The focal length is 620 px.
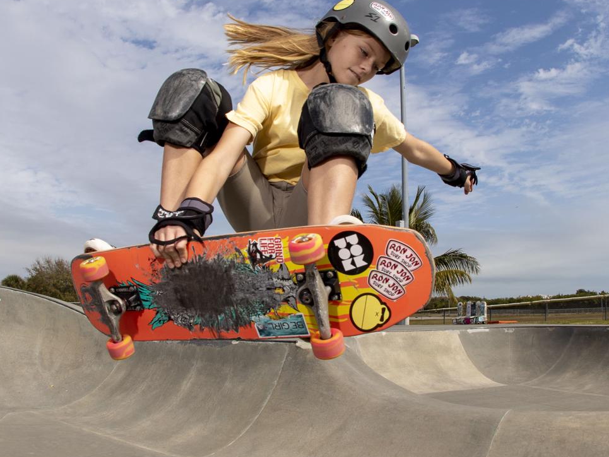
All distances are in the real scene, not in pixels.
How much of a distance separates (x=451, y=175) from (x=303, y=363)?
3.35 m

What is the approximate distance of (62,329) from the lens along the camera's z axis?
31.9 ft

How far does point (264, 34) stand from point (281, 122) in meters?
0.67

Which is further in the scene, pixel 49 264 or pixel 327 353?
pixel 49 264

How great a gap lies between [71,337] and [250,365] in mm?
3708

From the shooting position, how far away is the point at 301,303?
3007mm

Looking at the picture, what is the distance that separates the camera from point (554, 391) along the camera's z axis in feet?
29.9

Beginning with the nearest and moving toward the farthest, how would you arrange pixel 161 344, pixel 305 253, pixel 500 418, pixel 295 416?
pixel 305 253 < pixel 500 418 < pixel 295 416 < pixel 161 344

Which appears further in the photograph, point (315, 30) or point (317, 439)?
point (317, 439)

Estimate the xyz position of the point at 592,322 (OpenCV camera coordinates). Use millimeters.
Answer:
(9981, 3257, 20797)

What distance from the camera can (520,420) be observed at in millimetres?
4884

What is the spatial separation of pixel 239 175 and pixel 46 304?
23.8 ft

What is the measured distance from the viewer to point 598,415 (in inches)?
187

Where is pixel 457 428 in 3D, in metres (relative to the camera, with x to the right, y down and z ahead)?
(1.30, 1.69, 5.12)

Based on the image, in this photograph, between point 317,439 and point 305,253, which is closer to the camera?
point 305,253

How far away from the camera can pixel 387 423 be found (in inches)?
220

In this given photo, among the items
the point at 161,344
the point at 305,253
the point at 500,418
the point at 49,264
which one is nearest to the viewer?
the point at 305,253

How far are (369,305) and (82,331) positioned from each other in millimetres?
7802

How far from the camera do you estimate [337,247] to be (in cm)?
290

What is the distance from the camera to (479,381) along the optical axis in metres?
10.5

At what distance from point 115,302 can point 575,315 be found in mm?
23267

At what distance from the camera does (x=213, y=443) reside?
6343mm

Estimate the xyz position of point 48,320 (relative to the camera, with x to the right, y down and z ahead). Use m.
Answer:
(-3.94, 1.43, 9.73)
